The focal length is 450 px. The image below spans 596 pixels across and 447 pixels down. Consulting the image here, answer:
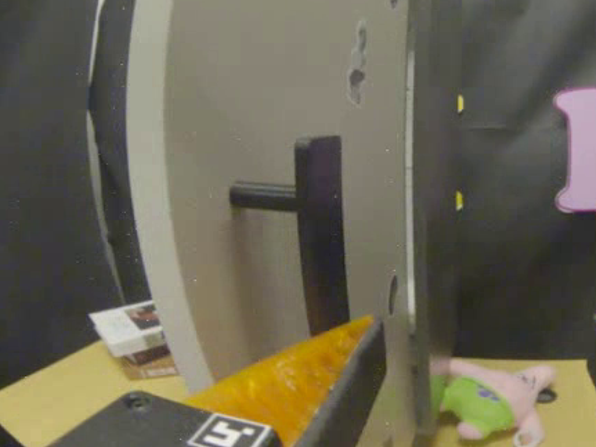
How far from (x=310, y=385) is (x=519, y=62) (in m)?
0.931

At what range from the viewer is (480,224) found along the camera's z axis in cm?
94.9

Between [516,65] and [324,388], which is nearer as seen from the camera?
[324,388]

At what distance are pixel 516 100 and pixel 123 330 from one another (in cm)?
106.4

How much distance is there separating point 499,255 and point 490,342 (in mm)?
285

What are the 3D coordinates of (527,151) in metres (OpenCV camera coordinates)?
(0.489, -0.173, 0.852)

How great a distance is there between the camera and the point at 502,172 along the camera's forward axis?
891 mm

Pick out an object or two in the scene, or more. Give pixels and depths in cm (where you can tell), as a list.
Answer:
- handle [315, 227]
- shoe cabinet door [270, 101]
- soft pink plush toy [497, 402]: 58.6 cm

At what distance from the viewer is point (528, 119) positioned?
829 millimetres

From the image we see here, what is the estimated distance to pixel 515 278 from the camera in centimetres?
95.0

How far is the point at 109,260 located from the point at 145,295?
0.568 ft

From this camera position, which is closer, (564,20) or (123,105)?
(564,20)

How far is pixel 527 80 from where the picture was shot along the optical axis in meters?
0.804

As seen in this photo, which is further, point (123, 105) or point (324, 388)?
point (123, 105)

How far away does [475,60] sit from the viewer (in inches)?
33.18

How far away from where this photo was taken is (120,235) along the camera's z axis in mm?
1380

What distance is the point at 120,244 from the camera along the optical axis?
139.1 centimetres

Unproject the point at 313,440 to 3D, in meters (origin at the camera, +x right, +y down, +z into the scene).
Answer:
(-0.003, 0.061, 0.097)
